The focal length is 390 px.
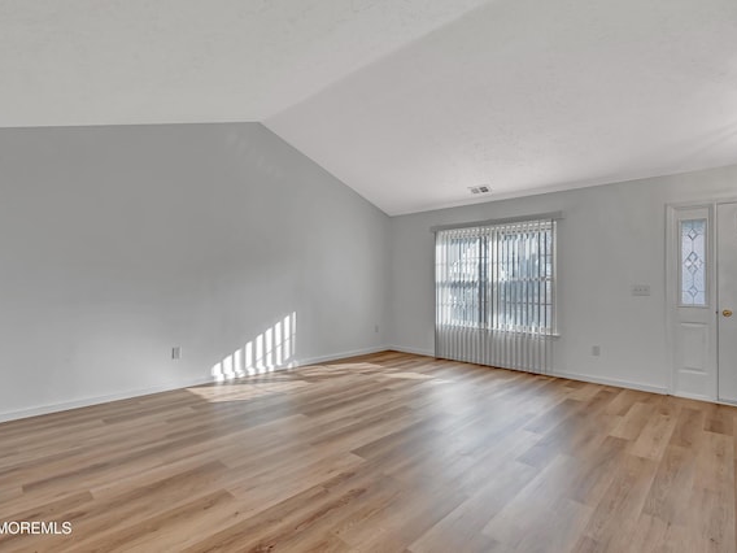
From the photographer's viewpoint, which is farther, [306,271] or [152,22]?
[306,271]

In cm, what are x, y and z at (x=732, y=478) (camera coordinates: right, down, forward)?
(229, 127, 253)

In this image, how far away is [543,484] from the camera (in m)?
2.41

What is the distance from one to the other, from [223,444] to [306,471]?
81 centimetres

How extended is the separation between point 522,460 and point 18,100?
13.9 ft

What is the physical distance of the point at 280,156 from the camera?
553 centimetres

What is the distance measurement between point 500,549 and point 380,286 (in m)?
5.36

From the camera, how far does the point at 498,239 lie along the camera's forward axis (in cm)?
572

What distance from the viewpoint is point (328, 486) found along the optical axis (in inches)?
93.6

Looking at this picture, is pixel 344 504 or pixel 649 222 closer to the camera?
pixel 344 504

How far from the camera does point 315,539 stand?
1.89 metres

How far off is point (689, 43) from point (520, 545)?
134 inches

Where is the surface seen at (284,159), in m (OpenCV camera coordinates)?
(-1.20, -1.68, 5.58)

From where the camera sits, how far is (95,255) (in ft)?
12.8

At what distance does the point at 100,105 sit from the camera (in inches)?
123

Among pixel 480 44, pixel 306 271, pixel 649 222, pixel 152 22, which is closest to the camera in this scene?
pixel 152 22

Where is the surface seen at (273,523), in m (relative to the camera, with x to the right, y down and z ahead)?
(-0.49, 1.27, 2.01)

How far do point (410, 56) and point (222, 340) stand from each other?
3.77 meters

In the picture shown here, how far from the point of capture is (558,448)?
2933mm

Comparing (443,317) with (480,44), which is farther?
(443,317)

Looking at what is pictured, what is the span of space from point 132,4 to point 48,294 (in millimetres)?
2928

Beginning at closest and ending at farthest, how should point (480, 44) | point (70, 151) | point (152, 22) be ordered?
point (152, 22)
point (480, 44)
point (70, 151)

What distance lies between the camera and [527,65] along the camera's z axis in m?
3.32
